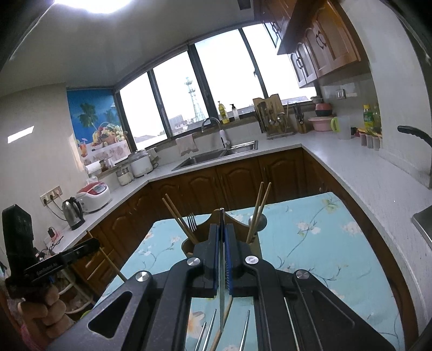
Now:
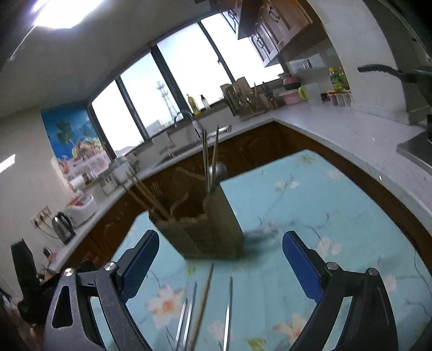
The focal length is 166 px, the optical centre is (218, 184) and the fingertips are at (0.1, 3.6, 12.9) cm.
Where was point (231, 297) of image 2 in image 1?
[247, 327]
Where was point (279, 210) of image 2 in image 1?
[299, 254]
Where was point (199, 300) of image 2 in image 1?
[217, 325]
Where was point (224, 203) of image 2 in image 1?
[257, 248]
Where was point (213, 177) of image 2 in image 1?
[253, 227]
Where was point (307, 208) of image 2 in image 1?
[323, 258]
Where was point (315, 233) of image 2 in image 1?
[325, 283]
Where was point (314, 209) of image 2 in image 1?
[329, 260]
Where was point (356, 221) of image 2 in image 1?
[361, 279]
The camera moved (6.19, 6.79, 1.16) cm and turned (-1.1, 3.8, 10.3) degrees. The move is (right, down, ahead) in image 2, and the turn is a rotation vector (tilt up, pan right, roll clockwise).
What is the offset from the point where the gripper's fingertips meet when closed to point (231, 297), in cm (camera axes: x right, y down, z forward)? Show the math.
In image 1: (247, 327)
Lens distortion: too large to triangulate
Depth by eye ≈ 21.2 cm
Right of the camera ≈ 2.0 cm
Down from the camera ≈ 17.3 cm
From the fingertips = (right, down, depth) − fingertips = (2.0, 17.3, 21.2) − (0.1, 3.6, 12.9) = (1.9, 13.7, 8.3) cm
Between the fingers? no
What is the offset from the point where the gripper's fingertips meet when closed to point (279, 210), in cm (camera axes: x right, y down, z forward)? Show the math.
In image 1: (299, 254)
Lens distortion: too large to triangulate
Depth by eye ≈ 33.6 cm
Right of the camera ≈ 13.1 cm
Down from the camera ≈ 5.4 cm
From the fingertips = (right, down, depth) − fingertips = (13.1, 5.4, 33.6) − (0.1, 3.6, 12.9) = (13.0, 1.8, 20.7) cm
Between the fingers? no
